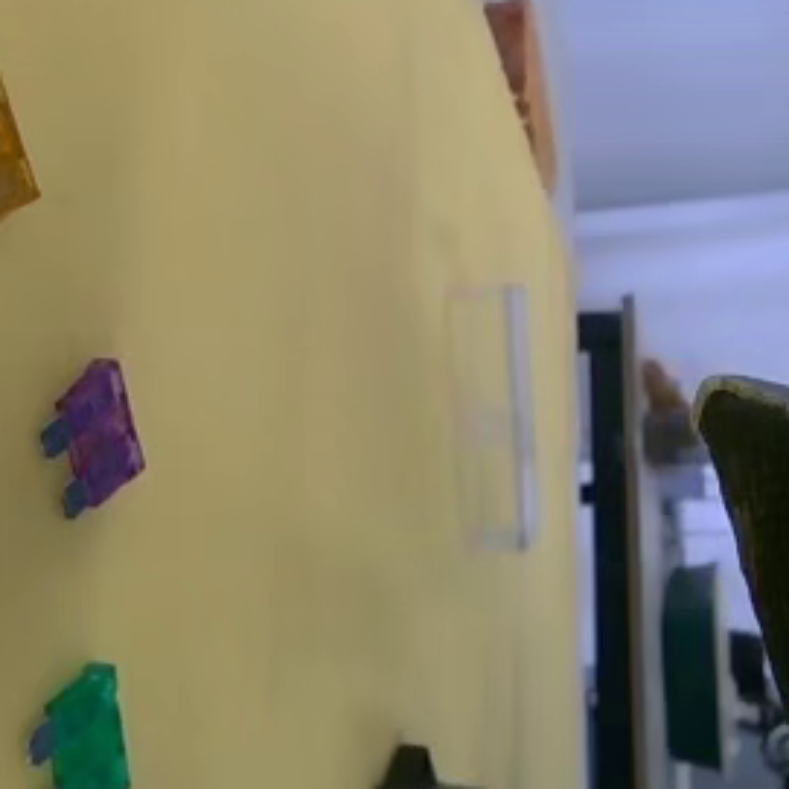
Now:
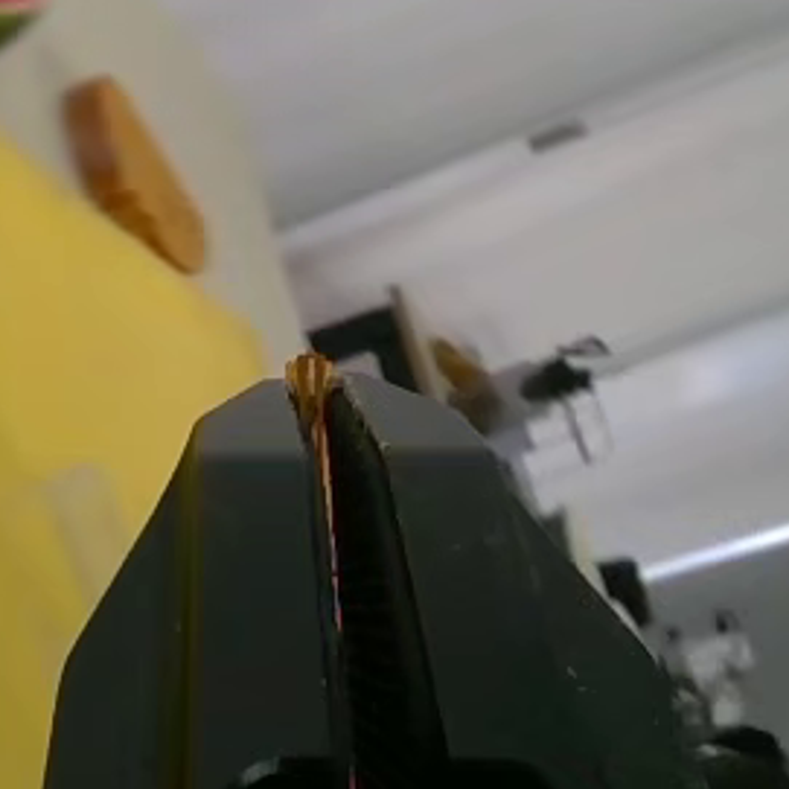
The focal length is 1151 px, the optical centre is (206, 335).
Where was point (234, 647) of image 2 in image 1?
on the gripper
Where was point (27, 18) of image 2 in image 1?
out of view
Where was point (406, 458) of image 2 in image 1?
on the gripper
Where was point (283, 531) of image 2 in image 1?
on the gripper
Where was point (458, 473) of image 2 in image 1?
on the gripper
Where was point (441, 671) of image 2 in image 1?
on the gripper
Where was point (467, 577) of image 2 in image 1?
on the gripper
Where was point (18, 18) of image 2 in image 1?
out of view
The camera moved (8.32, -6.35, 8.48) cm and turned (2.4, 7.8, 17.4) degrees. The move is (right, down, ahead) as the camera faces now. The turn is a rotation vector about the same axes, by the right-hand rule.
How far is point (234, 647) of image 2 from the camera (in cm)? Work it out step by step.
In image 1: it moves with the camera, so can't triangulate
Depth by eye ~ 6.3 cm
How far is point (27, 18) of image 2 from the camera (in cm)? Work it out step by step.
In image 1: out of view, so can't triangulate
Depth by eye ~ 46.0 cm
